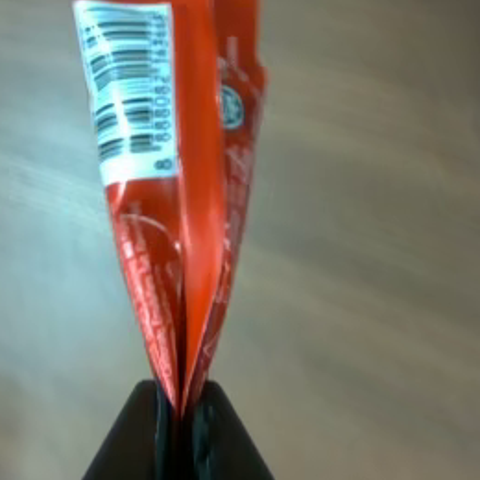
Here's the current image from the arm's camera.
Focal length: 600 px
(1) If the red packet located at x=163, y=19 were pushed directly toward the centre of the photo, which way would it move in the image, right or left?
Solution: Right
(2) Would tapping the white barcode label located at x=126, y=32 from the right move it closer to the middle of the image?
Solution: No
